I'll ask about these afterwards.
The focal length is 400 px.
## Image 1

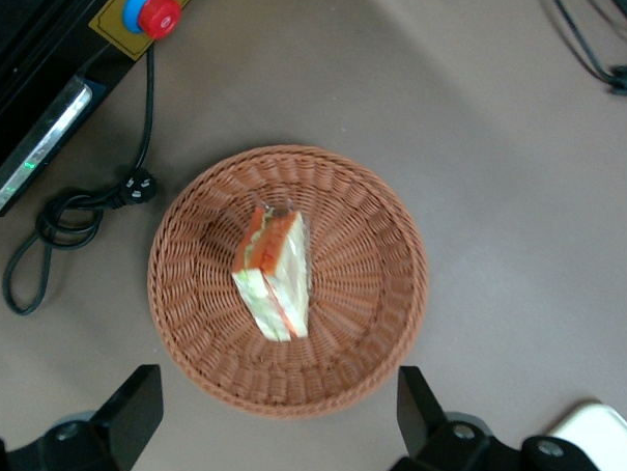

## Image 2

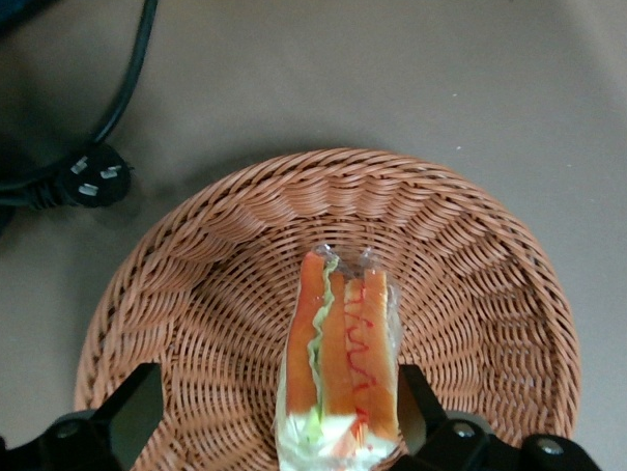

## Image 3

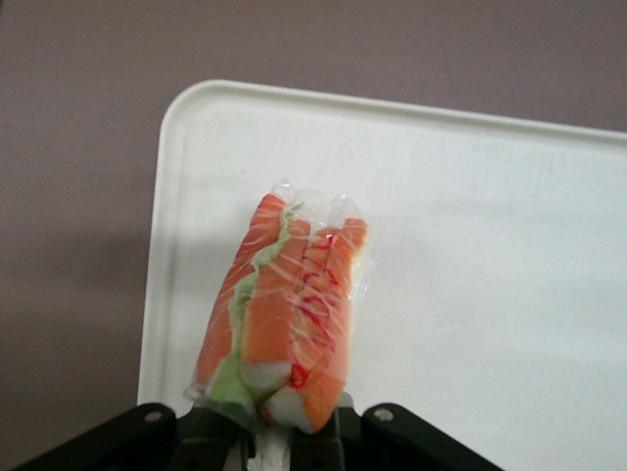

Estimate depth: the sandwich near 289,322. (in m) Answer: 0.110
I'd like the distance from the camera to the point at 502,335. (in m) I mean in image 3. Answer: 0.251
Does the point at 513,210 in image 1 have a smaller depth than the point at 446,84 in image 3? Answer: No.
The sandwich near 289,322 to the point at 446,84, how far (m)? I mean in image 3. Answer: 0.195
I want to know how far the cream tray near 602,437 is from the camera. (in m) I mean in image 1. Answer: 0.507
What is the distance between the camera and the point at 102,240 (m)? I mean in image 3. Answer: 0.248
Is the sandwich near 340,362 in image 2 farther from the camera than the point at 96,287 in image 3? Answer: No.
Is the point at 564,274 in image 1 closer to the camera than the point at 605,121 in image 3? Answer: No.
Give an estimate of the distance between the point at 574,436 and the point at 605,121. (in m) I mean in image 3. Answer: 0.199
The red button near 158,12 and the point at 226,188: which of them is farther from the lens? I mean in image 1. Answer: point at 226,188
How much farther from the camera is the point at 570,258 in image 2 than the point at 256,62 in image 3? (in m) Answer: 0.061
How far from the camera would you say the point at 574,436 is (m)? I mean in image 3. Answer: 0.257
